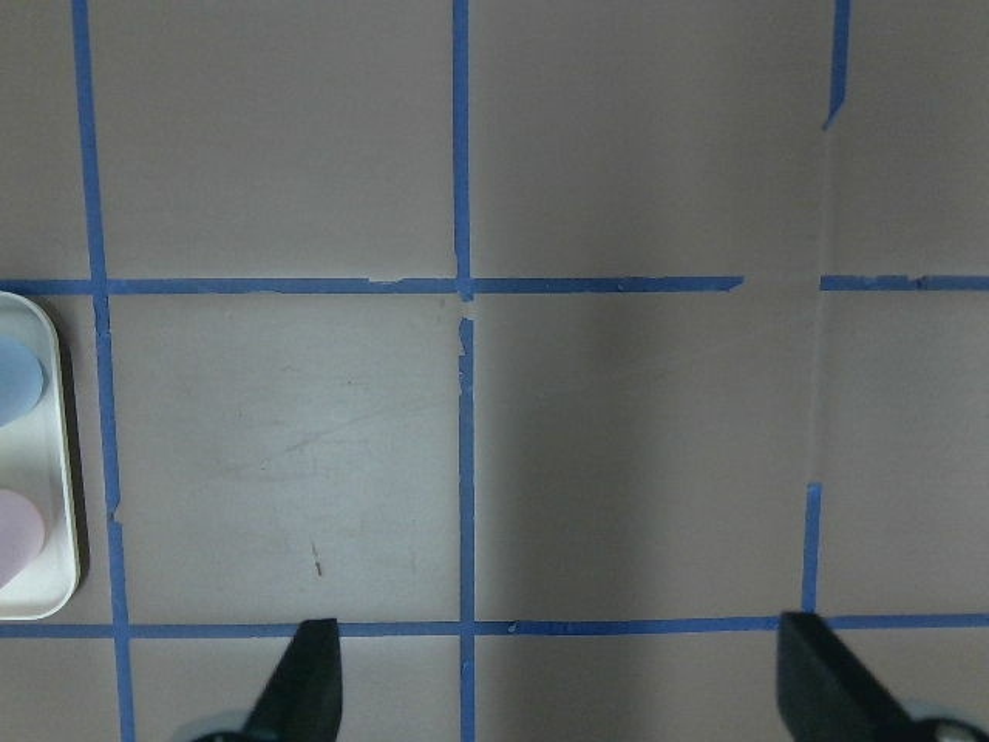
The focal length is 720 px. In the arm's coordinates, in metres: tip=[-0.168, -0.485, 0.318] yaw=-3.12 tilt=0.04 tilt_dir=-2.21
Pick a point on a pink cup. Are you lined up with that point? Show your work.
Pink cup: pixel (22, 524)
Going straight down, the gripper lands at: (508, 420)
Offset right in the picture ≈ -0.315 m
Offset up in the picture ≈ -0.057 m
Picture right, in the arm's axes = (cos(yaw), sin(yaw)) = (cos(-3.12), sin(-3.12)) = (-1.000, -0.022)
Picture up, in the arm's axes = (-sin(yaw), cos(yaw)) = (0.022, -1.000)
Move = offset right · picture right + offset up · picture up = -0.315 · (-1.000, -0.022) + (-0.057) · (0.022, -1.000) = (0.314, 0.064) m
Target = tip + move = (-0.168, -0.485) + (0.314, 0.064) = (0.146, -0.421) m
Distance to move = √(0.314² + 0.064²) = 0.320 m
Lined up (within 0.02 m)? 0.320 ≥ 0.02, so no
